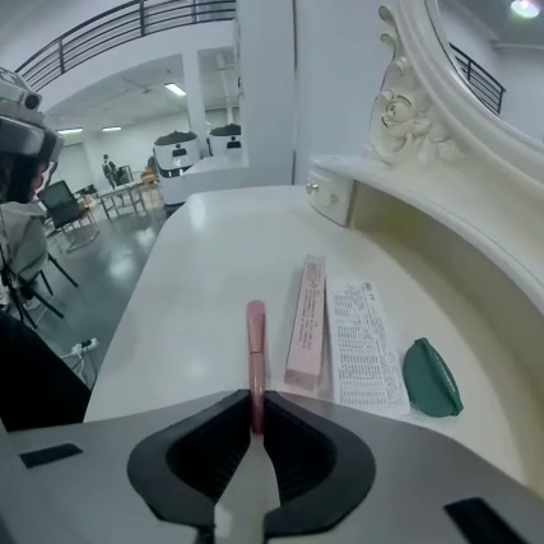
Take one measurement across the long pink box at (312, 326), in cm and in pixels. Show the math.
True size ≈ 2.2 cm
Edges: (293, 323), (324, 328)
Size in the image = √((324 − 293)² + (328 − 323)²) = 31 px
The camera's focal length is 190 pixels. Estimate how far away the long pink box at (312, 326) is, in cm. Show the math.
Distance from the camera = focal length × true size ÷ size in the image = 190 × 2.2 ÷ 31 = 13.5 cm
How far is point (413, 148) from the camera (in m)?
0.214
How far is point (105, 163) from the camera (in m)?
2.970
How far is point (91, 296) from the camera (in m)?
1.355
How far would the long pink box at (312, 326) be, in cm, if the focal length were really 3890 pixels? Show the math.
Distance from the camera = focal length × true size ÷ size in the image = 3890 × 2.2 ÷ 31 = 276.1 cm
